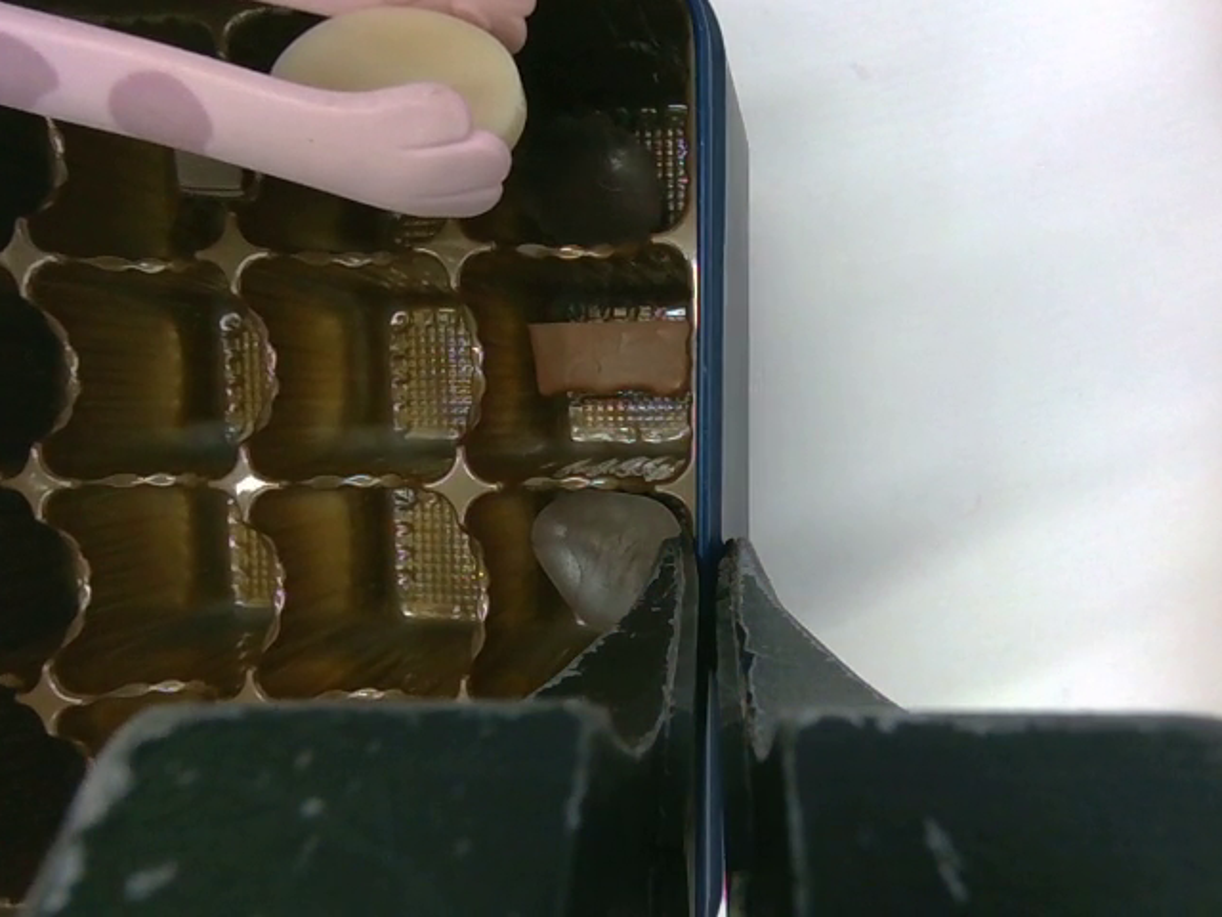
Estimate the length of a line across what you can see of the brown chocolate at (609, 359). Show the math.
Real size ≈ 1.4 cm
Endpoints: (609, 323), (609, 392)
Size in the image = 392 − 323 = 69 px
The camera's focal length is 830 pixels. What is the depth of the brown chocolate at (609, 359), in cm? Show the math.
Distance = focal length × real size / size in the image = 830 × 1.4 / 69 = 16.8 cm
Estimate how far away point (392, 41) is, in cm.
12.4
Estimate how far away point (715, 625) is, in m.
0.107
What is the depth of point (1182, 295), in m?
0.294
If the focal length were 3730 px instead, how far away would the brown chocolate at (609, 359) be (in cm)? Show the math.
Distance = focal length × real size / size in the image = 3730 × 1.4 / 69 = 75.7 cm
